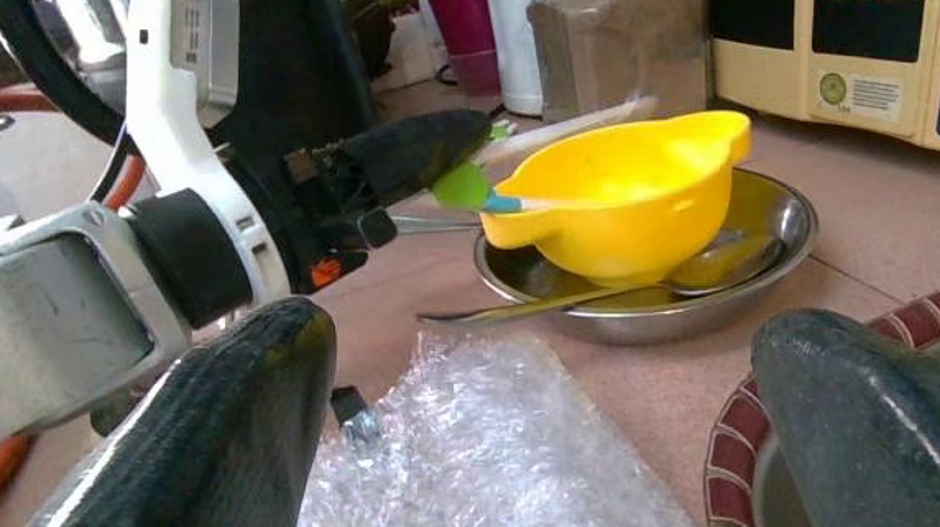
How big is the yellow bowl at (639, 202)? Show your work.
Physical span ~ 10.7 cm
Opposite edges: (484, 227), (729, 189)
Span in the image = sqrt((729 - 484)**2 + (227 - 189)**2) = 248 px
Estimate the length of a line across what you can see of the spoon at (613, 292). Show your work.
Physical span ~ 13.9 cm
Opposite edges: (472, 326), (779, 253)
Span in the image = sqrt((779 - 472)**2 + (326 - 253)**2) = 316 px
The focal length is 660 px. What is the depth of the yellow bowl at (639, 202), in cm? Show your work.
Distance from the camera = focal length * physical span / span in the image = 660 * 10.7 / 248 = 28.5 cm
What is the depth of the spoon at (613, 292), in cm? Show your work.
Distance from the camera = focal length * physical span / span in the image = 660 * 13.9 / 316 = 29.0 cm
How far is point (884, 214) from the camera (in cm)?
33.8
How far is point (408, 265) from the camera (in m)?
0.394
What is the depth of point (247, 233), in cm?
21.0
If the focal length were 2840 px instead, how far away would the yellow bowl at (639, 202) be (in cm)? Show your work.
Distance from the camera = focal length * physical span / span in the image = 2840 * 10.7 / 248 = 122.5 cm
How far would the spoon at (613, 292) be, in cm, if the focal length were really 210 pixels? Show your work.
Distance from the camera = focal length * physical span / span in the image = 210 * 13.9 / 316 = 9.2 cm
